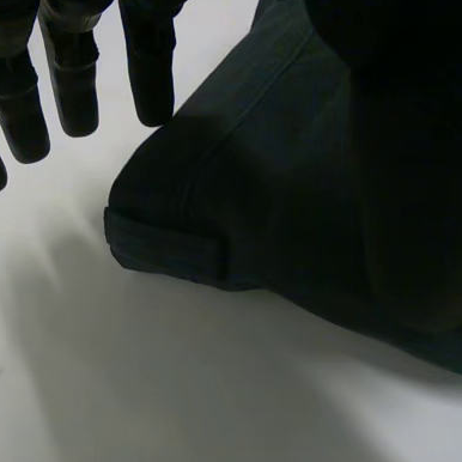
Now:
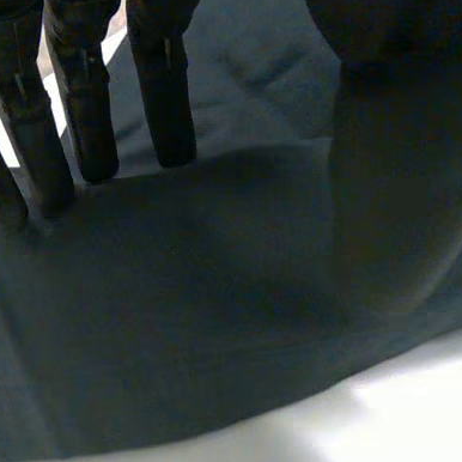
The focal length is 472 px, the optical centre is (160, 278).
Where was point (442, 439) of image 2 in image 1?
out of view
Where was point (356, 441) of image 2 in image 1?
out of view
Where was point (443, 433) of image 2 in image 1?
out of view
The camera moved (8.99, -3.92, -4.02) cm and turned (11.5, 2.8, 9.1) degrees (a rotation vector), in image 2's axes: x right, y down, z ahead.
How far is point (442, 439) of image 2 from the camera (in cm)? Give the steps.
Same point in image 1: out of view, so can't triangulate
Depth by eye: about 19.9 cm
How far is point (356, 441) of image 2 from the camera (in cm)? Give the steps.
Same point in image 1: out of view, so can't triangulate
Depth by eye: about 20.6 cm
